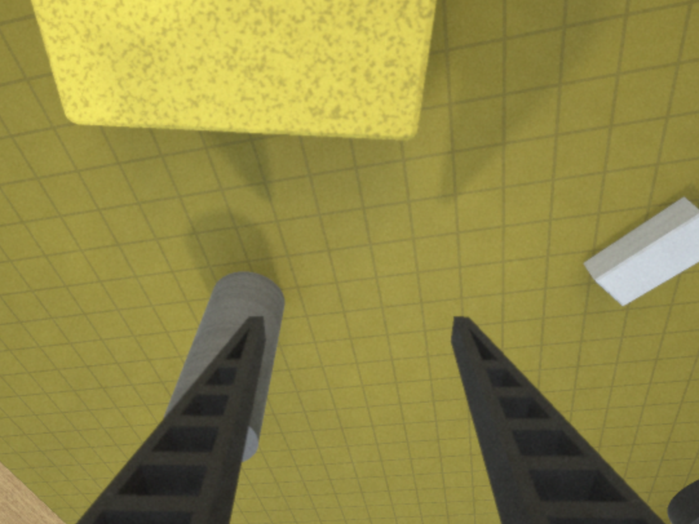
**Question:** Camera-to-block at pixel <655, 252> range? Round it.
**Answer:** 0.19 m

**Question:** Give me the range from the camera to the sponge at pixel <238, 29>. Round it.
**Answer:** 0.12 m

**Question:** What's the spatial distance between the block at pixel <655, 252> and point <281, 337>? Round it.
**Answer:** 0.16 m

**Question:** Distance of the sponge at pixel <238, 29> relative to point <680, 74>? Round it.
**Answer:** 0.14 m

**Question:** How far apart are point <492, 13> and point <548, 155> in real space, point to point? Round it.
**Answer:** 0.06 m

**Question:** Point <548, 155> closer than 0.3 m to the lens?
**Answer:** Yes

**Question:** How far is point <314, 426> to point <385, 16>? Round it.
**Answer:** 0.23 m

